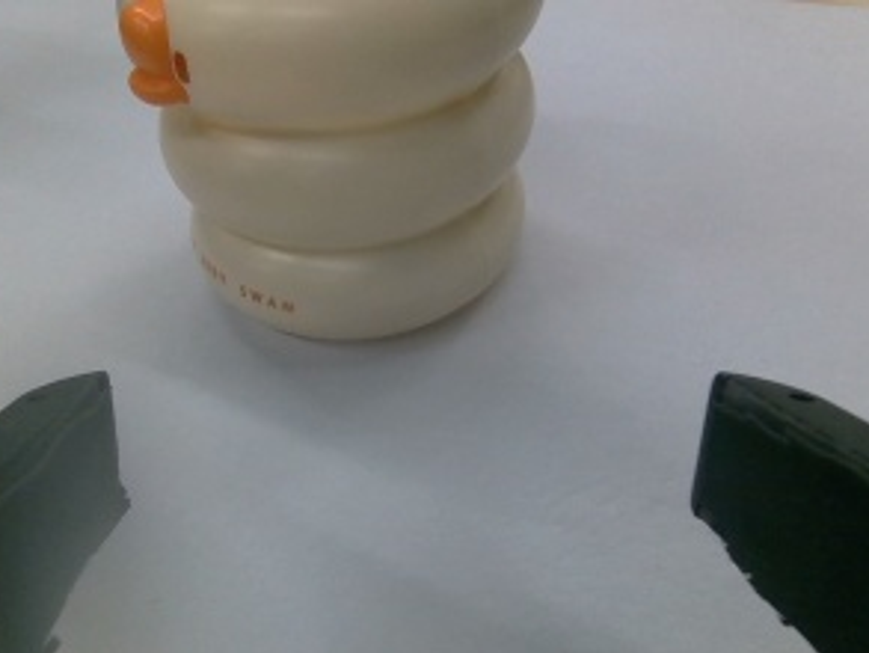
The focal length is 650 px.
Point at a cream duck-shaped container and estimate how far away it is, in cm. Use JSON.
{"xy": [348, 105], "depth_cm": 13.2}
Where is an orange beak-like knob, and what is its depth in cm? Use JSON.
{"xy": [161, 66], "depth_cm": 13.4}
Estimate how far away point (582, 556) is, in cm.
13.7
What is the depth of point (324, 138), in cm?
14.1
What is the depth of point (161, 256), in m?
0.228
